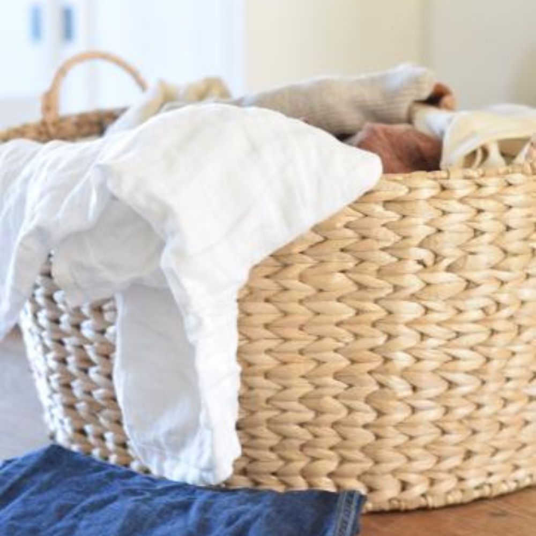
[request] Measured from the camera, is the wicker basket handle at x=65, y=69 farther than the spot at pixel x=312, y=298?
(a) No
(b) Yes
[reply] (b) Yes
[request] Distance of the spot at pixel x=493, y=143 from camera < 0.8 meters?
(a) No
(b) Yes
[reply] (a) No
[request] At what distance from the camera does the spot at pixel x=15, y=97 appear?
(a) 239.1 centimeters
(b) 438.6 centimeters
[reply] (a) 239.1 centimeters
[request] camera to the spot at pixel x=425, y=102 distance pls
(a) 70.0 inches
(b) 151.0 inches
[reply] (a) 70.0 inches
